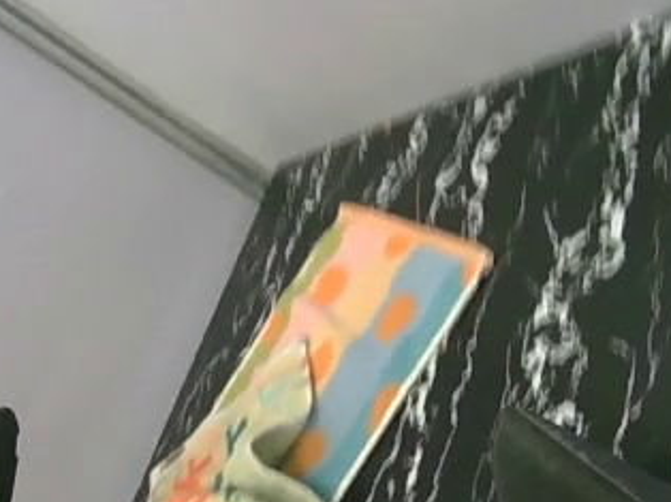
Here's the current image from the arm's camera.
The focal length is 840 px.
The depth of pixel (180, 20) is 83.2cm.
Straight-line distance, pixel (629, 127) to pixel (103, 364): 60.1cm.
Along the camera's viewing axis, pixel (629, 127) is 60.8cm out.
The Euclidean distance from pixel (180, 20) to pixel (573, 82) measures 38.1cm.
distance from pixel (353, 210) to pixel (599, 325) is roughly 35.3cm
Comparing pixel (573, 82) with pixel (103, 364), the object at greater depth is pixel (103, 364).
